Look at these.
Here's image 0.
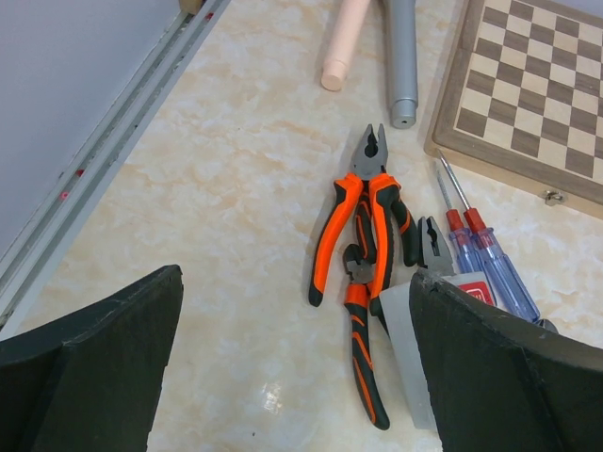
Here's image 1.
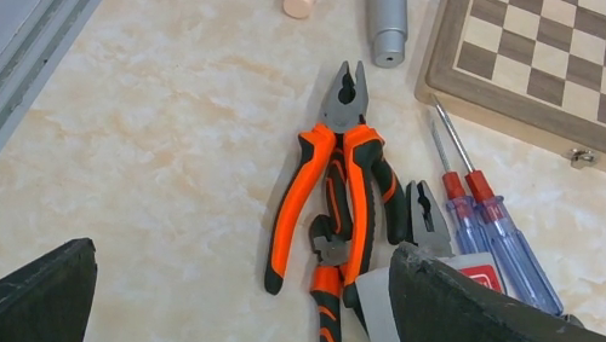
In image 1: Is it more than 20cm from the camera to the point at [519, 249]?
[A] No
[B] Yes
B
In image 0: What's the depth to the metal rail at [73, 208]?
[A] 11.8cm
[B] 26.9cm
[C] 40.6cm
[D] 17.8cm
C
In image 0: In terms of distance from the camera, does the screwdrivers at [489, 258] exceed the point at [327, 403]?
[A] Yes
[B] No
A
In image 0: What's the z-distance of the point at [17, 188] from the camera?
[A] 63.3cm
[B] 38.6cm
B
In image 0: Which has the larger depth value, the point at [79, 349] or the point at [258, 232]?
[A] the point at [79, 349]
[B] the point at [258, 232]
B
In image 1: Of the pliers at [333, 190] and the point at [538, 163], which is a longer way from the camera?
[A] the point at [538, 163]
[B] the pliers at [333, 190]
A
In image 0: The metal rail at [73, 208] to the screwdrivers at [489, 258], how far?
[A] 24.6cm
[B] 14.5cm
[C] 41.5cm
C
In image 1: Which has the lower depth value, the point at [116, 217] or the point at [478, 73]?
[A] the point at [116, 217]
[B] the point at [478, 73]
A
